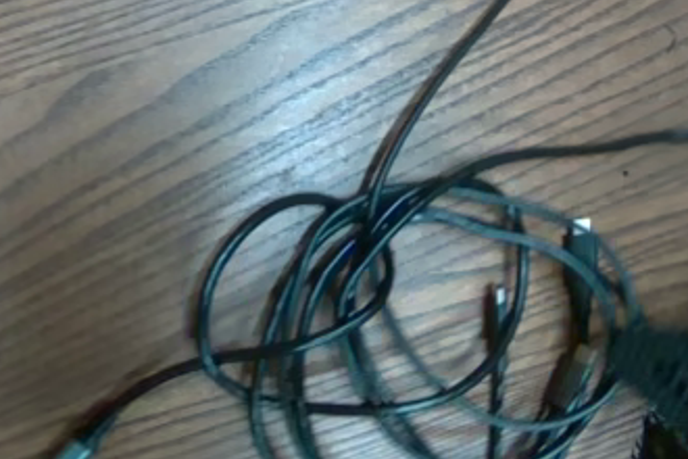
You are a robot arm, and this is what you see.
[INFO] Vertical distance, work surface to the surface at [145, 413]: 0.0 cm.
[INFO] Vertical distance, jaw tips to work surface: 18.0 cm.
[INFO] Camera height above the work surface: 27.3 cm.
